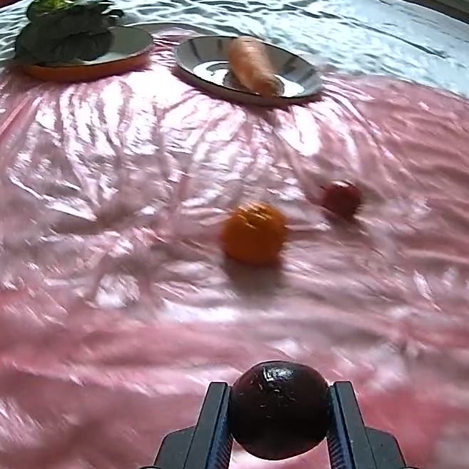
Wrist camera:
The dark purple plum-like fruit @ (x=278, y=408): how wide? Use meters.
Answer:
about 0.025 m
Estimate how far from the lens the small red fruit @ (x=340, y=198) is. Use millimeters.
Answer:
about 339 mm
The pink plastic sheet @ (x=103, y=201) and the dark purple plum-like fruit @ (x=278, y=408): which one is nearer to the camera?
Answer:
the dark purple plum-like fruit
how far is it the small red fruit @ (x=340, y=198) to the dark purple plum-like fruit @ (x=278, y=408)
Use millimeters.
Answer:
about 259 mm
